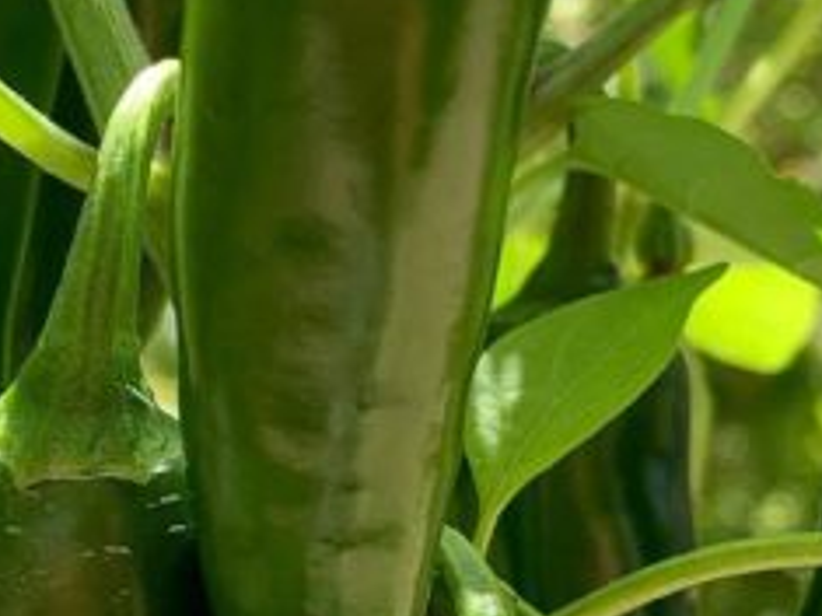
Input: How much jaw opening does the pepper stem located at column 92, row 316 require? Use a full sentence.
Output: The estimated width of the pepper stem located at column 92, row 316 is 0.6 cm.
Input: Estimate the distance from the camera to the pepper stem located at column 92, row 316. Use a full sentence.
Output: The camera's distance to the pepper stem located at column 92, row 316 comes out to 31.8 cm.
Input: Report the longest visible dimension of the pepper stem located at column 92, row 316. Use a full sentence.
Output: The overall length of the pepper stem located at column 92, row 316 works out to 3.0 cm.
